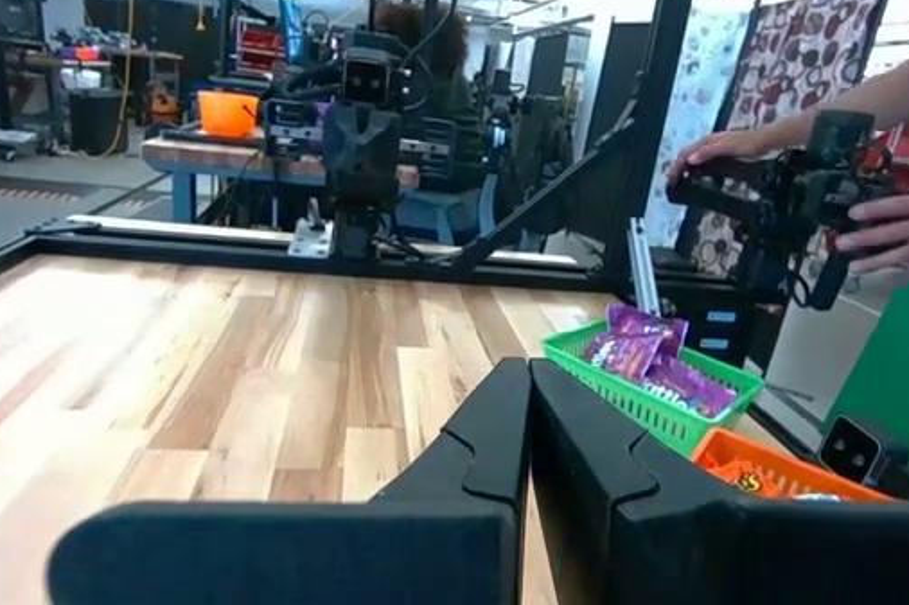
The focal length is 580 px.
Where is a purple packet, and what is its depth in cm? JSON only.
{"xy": [622, 354], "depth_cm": 47.9}
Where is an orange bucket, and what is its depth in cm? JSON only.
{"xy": [227, 108], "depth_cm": 186.6}
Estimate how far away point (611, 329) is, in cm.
52.9
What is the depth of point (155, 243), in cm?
71.8
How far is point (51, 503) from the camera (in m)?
0.320
